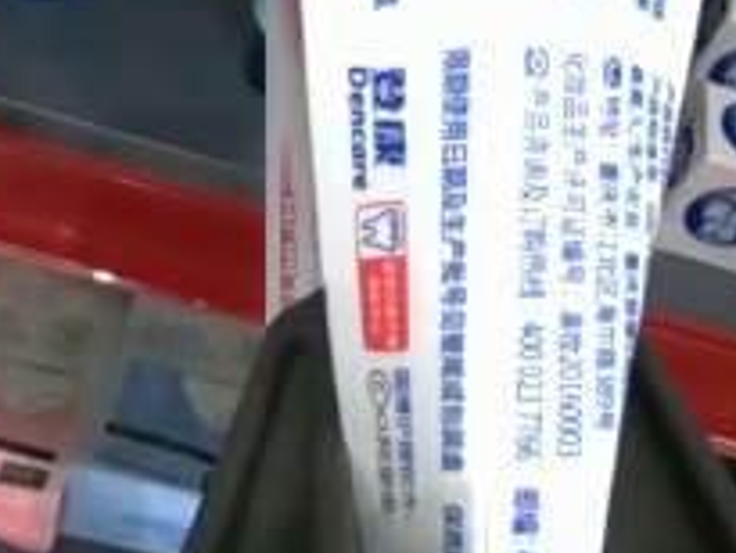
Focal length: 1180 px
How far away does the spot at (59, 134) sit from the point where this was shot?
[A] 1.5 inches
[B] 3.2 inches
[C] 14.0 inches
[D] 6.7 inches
[C] 14.0 inches
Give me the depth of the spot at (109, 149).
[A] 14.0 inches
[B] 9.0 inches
[A] 14.0 inches
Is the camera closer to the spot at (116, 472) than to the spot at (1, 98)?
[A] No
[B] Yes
[A] No
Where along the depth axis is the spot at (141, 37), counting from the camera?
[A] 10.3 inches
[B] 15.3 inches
[B] 15.3 inches
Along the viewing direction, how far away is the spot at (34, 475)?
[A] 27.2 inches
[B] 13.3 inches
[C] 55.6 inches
[A] 27.2 inches
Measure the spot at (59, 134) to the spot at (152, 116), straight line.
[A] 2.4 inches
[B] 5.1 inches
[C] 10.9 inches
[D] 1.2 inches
[D] 1.2 inches
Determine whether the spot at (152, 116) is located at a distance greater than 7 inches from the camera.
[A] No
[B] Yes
[B] Yes
